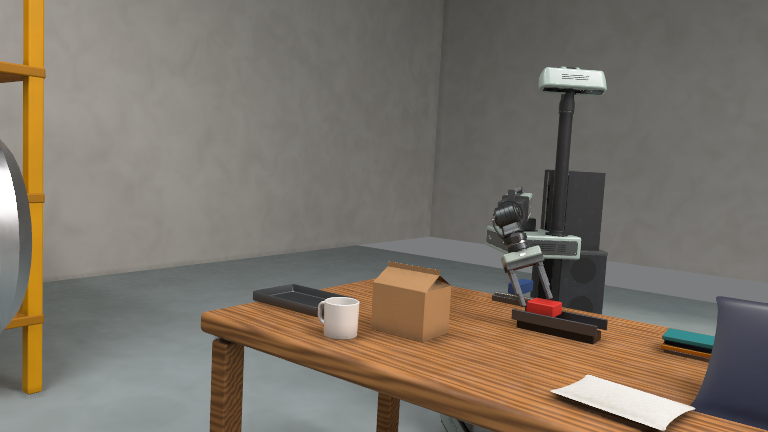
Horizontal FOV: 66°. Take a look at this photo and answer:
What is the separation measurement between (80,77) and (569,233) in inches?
191.56

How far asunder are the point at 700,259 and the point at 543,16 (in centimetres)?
429.6

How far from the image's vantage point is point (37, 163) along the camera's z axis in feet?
9.266

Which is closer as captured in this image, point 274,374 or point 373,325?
point 373,325

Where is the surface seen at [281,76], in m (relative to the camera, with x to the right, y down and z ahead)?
(-1.291, -1.757, 7.389)

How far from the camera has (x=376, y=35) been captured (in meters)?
8.819

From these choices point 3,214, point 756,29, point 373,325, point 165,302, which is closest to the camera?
point 3,214

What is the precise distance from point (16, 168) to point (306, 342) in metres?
0.744

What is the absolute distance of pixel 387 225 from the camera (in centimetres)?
950.2

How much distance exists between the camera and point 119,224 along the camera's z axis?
5864 millimetres

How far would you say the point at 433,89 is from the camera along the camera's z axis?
10209 millimetres

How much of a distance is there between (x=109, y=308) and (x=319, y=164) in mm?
4002

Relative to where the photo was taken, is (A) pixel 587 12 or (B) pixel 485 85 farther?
(B) pixel 485 85

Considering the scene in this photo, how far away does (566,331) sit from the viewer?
1.600 m

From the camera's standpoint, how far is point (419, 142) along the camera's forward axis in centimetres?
1001.6

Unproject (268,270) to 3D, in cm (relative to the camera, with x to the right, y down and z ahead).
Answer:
(-128.0, 60.4, 650.1)

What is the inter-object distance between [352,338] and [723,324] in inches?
33.09

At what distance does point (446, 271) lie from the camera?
23.162 feet

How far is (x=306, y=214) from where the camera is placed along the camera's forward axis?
7982mm

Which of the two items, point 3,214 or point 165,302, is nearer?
point 3,214

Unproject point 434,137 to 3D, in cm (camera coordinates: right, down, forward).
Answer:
(89.4, -139.0, 1038.1)

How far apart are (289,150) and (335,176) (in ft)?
3.198

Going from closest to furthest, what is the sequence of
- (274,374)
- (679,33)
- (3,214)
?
1. (3,214)
2. (274,374)
3. (679,33)
